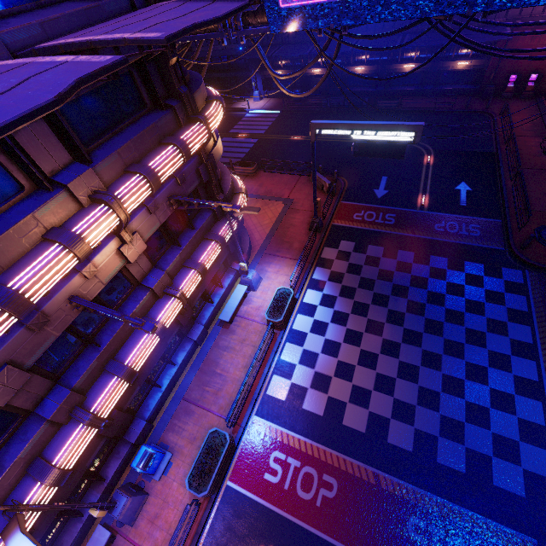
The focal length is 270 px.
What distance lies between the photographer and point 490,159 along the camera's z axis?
71.6 ft

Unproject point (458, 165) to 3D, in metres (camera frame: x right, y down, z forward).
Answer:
(14.92, -8.61, 21.95)

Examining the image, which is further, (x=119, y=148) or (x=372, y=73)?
(x=372, y=73)

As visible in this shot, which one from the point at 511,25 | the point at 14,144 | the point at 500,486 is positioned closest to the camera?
the point at 14,144

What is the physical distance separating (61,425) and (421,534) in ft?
41.2

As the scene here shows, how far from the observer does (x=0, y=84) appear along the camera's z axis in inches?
141

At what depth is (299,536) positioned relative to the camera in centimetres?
984

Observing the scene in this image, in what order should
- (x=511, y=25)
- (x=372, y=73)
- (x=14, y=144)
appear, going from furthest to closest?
(x=372, y=73), (x=511, y=25), (x=14, y=144)

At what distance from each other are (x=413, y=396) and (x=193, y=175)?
13.7 metres

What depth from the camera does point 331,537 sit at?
970 centimetres

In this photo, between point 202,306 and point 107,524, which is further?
point 202,306

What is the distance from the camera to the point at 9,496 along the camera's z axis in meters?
7.68

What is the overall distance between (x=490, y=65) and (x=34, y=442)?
42.1 m

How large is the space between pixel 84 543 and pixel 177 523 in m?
3.62

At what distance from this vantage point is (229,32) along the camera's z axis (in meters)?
13.2

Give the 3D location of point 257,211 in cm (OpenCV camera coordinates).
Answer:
(-68, -268, 1184)

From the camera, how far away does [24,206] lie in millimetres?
6863

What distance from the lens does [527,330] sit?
13148 mm

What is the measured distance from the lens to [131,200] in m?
8.33

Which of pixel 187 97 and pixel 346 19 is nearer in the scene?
pixel 187 97

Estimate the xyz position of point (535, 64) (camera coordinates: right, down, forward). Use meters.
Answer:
(24.43, -19.42, 25.42)

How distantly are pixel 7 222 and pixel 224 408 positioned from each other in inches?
418

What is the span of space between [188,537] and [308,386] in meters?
7.15
